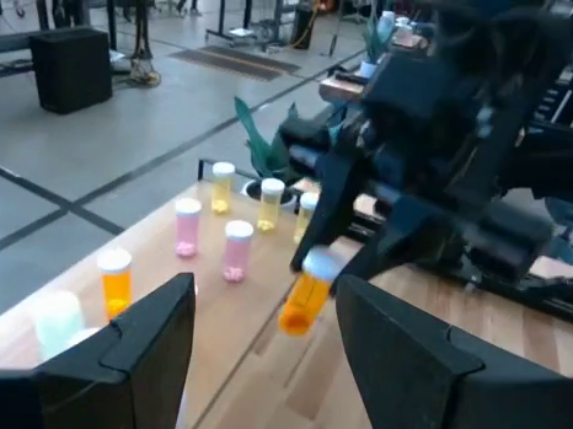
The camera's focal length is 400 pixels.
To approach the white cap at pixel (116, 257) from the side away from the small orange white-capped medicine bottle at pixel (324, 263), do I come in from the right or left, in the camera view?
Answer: left
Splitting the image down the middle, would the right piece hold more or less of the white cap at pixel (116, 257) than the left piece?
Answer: less
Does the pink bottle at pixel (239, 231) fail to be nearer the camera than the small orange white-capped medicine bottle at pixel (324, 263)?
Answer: yes
